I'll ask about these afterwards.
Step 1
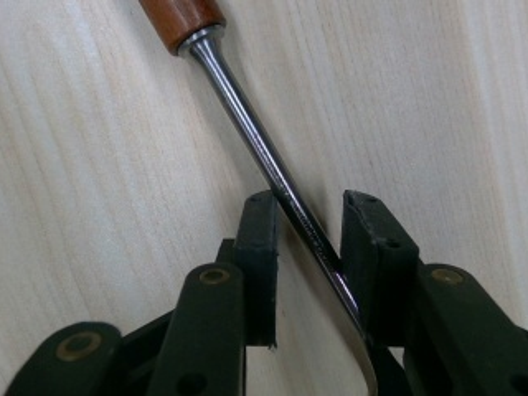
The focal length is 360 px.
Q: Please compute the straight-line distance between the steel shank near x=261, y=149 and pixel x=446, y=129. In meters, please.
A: About 0.066m
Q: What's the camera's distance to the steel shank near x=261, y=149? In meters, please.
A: About 0.092m
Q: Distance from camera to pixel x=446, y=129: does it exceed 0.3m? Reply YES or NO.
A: NO
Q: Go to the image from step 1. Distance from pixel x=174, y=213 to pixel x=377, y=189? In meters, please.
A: About 0.067m
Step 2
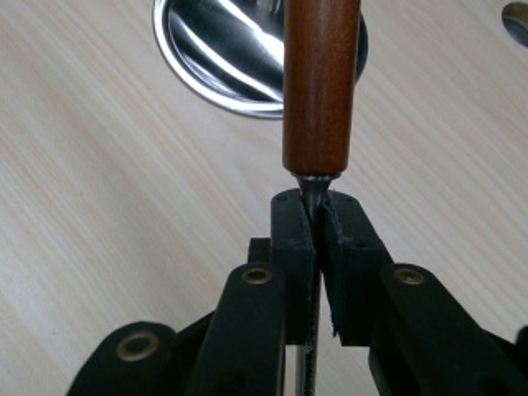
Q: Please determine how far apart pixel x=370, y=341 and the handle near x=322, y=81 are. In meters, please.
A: About 0.059m
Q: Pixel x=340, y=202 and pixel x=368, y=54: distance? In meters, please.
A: About 0.198m
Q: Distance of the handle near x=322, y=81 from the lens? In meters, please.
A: About 0.082m
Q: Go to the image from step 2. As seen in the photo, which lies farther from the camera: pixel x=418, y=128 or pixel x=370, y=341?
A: Pixel x=418, y=128
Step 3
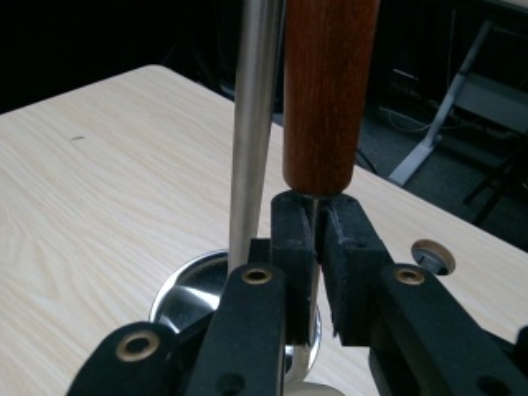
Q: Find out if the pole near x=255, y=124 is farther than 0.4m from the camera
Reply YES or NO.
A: NO
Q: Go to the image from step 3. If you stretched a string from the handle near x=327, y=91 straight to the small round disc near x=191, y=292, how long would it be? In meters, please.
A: About 0.282m
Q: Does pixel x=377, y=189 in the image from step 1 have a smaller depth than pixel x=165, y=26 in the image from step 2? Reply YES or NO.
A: YES
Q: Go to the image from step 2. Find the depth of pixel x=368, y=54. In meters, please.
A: About 0.255m
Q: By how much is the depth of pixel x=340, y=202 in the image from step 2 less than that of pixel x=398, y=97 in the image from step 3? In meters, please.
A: 1.912m
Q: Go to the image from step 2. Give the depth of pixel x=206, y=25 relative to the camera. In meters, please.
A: About 0.236m
